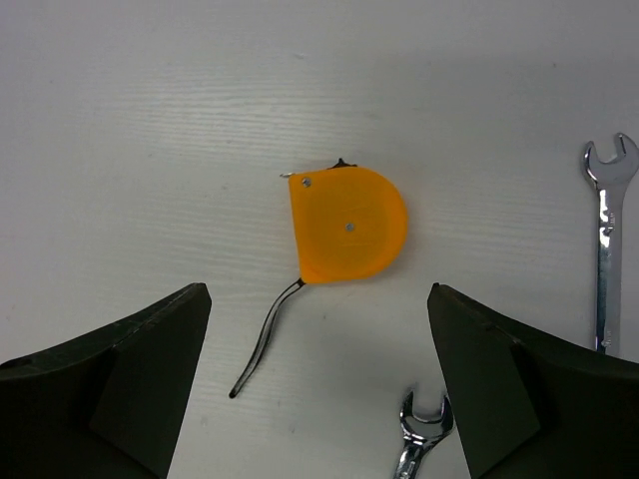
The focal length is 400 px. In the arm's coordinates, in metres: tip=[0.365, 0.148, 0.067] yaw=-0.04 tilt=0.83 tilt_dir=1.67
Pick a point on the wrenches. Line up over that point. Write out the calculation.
Wrenches: at (604, 249)
Going straight down, the gripper lands at: (331, 277)
Error right in the picture ≈ 0.132 m
Error up in the picture ≈ 0.012 m
Picture right, in the arm's axes = (cos(yaw), sin(yaw)) = (cos(-0.04), sin(-0.04)) = (0.999, -0.040)
Picture up, in the arm's axes = (-sin(yaw), cos(yaw)) = (0.040, 0.999)
Move = error right * picture right + error up * picture up = 0.132 * (0.999, -0.040) + 0.012 * (0.040, 0.999) = (0.132, 0.007) m
Target = tip + move = (0.365, 0.148) + (0.132, 0.007) = (0.497, 0.155) m
Distance to move = sqrt(0.132^2 + 0.007^2) = 0.132 m
Lined up to begin with (within 0.02 m)? 0.132 >= 0.02, so no
